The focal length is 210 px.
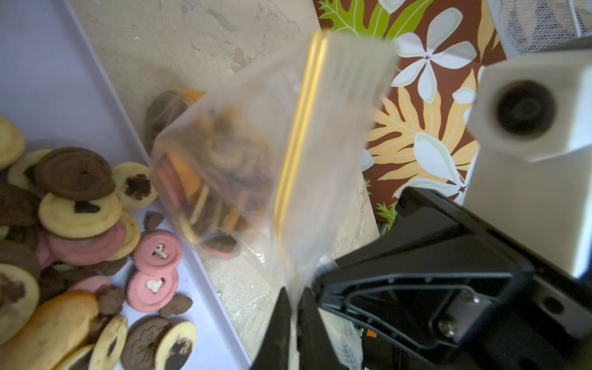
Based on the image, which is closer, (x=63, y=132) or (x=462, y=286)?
(x=462, y=286)

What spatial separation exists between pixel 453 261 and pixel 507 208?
4.5 cm

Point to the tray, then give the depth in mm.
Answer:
(48,80), 124 mm

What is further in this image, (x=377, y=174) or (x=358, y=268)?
(x=377, y=174)

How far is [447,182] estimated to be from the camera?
1.554ft

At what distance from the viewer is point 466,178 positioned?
45.2 centimetres

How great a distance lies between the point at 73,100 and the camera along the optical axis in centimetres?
13.0

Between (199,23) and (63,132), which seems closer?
(63,132)

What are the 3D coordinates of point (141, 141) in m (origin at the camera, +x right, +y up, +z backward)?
(-0.117, 0.029, -0.158)

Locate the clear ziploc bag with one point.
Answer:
[224,167]

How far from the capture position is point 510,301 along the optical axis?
9.1 centimetres

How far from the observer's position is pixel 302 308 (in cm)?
8.3

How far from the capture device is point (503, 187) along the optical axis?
0.103m

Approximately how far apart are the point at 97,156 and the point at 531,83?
20.9 cm

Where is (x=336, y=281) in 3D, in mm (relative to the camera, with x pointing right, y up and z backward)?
(18, -40, -89)

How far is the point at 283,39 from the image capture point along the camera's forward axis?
1.093 feet

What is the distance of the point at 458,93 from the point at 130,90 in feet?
1.739

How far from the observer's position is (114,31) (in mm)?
156
